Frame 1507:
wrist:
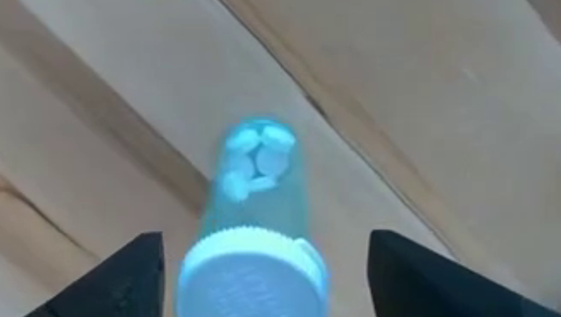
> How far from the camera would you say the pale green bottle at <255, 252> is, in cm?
9.0
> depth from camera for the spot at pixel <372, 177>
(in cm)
16.2
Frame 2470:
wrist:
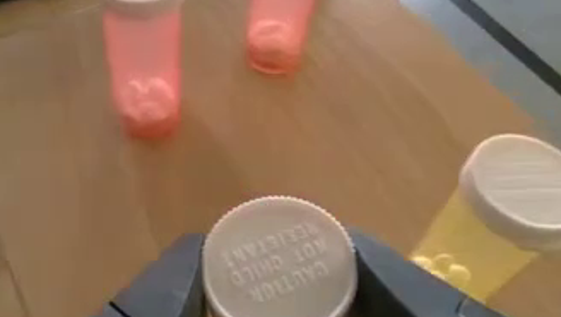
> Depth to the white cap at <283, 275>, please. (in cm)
9.0
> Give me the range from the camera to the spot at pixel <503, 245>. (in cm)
12.8
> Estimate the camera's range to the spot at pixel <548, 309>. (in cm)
17.8
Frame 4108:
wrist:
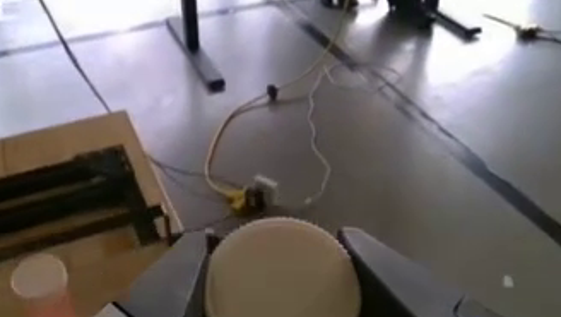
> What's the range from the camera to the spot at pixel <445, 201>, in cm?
191.2
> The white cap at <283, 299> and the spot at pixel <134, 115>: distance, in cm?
223.4
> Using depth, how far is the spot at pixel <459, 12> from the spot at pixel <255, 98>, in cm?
134.3
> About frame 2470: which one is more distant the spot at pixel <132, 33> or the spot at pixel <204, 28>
spot at pixel <204, 28>
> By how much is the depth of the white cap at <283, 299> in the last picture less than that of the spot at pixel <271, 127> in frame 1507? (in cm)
6.1
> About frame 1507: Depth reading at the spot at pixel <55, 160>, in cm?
15.6
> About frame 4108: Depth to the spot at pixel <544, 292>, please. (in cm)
163.0
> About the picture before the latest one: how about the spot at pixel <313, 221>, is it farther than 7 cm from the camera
Yep
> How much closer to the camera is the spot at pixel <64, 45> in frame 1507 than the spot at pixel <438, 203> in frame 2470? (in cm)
5.5
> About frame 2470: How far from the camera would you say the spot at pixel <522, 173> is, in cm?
12.8
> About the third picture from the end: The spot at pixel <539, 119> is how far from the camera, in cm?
15.5
